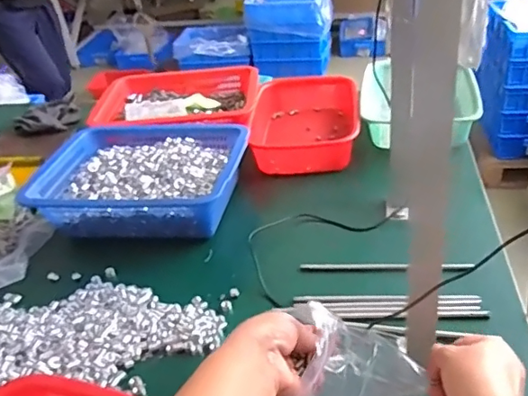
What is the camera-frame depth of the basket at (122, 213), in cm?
88.3
